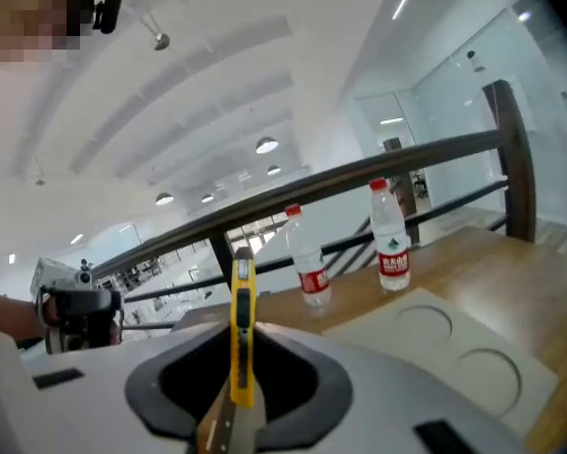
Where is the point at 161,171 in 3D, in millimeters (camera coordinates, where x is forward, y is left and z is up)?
(4834, 4070, 2027)

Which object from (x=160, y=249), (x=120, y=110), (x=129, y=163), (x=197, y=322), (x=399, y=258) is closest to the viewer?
(x=399, y=258)

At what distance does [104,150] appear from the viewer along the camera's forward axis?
245.8 cm

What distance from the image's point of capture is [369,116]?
3.064 metres

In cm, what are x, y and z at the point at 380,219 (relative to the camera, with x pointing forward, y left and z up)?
(32.2, -18.7, 1.7)

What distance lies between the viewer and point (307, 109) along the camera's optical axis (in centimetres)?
396.3

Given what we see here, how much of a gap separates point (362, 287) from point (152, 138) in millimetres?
5034

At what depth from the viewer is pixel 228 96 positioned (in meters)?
3.371

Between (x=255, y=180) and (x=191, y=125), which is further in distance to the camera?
(x=255, y=180)

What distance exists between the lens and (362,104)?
9.758ft

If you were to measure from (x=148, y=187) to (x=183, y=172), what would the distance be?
58.16 inches

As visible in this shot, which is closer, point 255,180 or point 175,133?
point 175,133

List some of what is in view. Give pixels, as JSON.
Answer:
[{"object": "slim yellow utility knife", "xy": [240, 328]}]

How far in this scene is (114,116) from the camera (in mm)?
2059

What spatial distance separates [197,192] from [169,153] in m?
2.780

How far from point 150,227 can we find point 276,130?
6.186 m

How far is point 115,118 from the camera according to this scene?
212.1 centimetres

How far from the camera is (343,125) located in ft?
10.759
